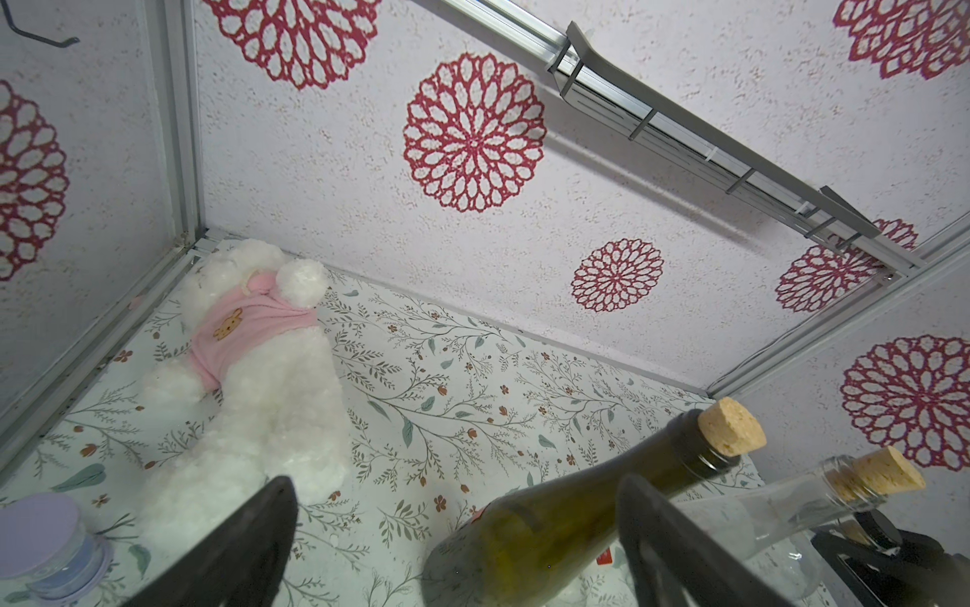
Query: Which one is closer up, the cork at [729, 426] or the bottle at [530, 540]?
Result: The cork
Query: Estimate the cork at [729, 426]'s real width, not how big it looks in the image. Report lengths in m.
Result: 0.02 meters
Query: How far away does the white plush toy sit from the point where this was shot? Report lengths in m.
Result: 0.37 meters
